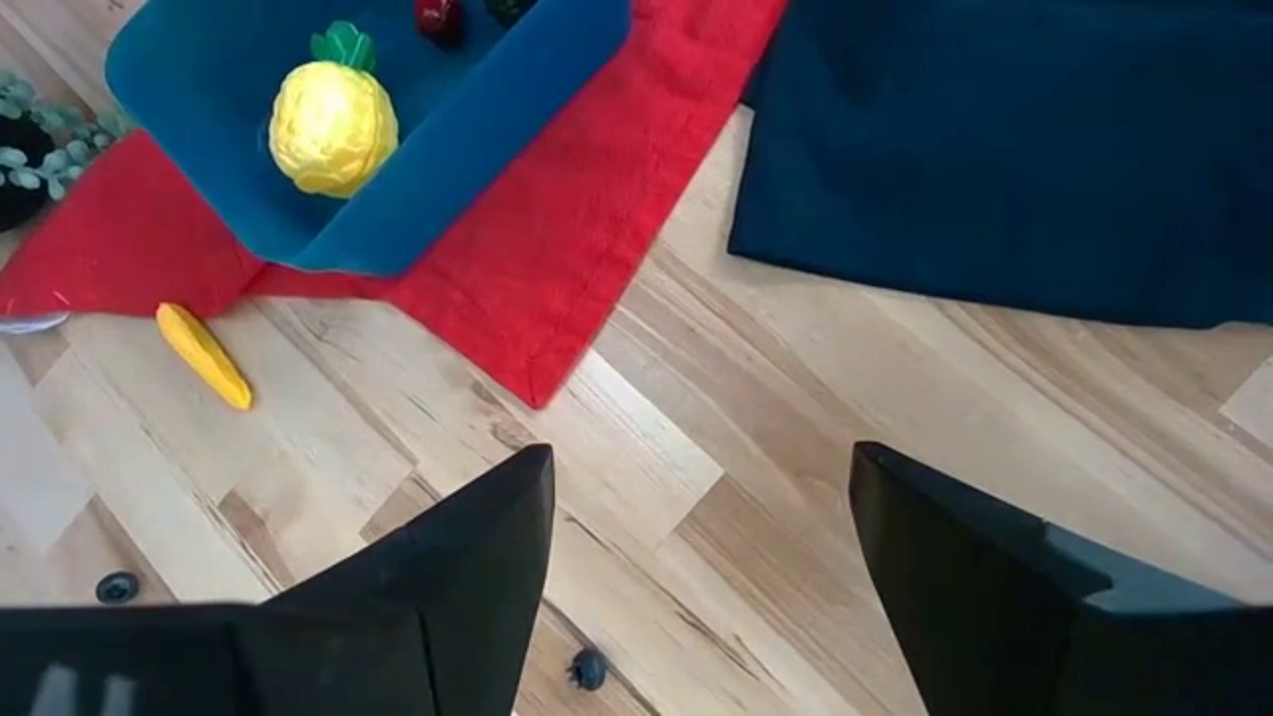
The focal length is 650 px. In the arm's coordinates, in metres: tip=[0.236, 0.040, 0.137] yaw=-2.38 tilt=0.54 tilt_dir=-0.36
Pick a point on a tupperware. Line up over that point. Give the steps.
Tupperware: at (380, 199)
Going straight down, the gripper lands at: (773, 453)
Gap right in the image ≈ -0.134 m
Gap up in the image ≈ 0.092 m
Image right, in the arm's axes = (cos(yaw), sin(yaw)) = (cos(-2.38), sin(-2.38)) = (-0.724, -0.690)
Image up, in the arm's axes = (-sin(yaw), cos(yaw)) = (0.690, -0.724)
Move = gap right × image right + gap up × image up = -0.134 × (-0.724, -0.690) + 0.092 × (0.690, -0.724) = (0.160, 0.026) m
Target = tip + move = (0.236, 0.040) + (0.160, 0.026) = (0.396, 0.066) m
Distance to move = √(0.160² + 0.026²) = 0.162 m
Lined up before the move (within 0.02 m)? 0.162 ≥ 0.02, so no
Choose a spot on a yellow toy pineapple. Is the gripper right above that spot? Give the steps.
Yellow toy pineapple: at (333, 124)
Going straight down, the gripper lands at: (773, 453)
Gap right in the image ≈ -0.162 m
Gap up in the image ≈ 0.127 m
Image right, in the arm's axes = (cos(yaw), sin(yaw)) = (cos(-2.38), sin(-2.38)) = (-0.724, -0.690)
Image up, in the arm's axes = (-sin(yaw), cos(yaw)) = (0.690, -0.724)
Move = gap right × image right + gap up × image up = -0.162 × (-0.724, -0.690) + 0.127 × (0.690, -0.724) = (0.205, 0.020) m
Target = tip + move = (0.236, 0.040) + (0.205, 0.020) = (0.441, 0.060) m
Distance to move = √(0.205² + 0.020²) = 0.206 m
Lined up (within 0.02 m)? 0.206 ≥ 0.02, so no
